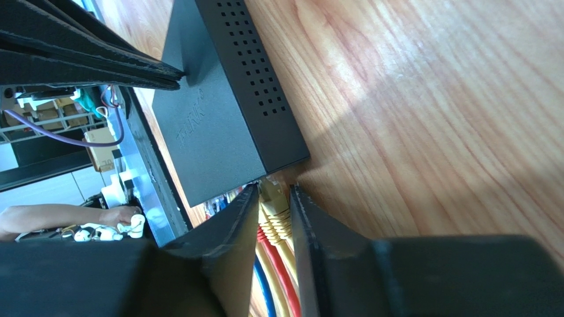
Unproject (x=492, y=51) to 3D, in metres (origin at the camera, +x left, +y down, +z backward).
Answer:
(-0.050, -0.025, -0.066)

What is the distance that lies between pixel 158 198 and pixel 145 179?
0.10m

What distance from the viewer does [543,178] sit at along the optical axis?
66mm

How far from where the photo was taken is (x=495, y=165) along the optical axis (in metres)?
0.07

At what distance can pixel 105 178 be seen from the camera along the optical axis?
3864mm

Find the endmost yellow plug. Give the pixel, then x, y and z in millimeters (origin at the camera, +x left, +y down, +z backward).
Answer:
(275, 210), at (1, 27, -144)

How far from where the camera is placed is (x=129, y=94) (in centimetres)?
47.4

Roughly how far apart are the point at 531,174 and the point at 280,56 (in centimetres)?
10.0

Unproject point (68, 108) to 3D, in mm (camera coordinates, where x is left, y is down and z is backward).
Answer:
(3639, -860, -4874)

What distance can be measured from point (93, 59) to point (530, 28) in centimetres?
15.5

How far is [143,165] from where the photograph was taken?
57.7 centimetres

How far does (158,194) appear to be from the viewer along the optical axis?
1.752 feet

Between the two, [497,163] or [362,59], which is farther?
[362,59]

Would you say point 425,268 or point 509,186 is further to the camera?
point 509,186

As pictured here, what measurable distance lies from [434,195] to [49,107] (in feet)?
20.43

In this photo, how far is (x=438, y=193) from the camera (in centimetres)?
8.8

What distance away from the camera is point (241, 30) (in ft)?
0.43

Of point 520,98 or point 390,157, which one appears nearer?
point 520,98
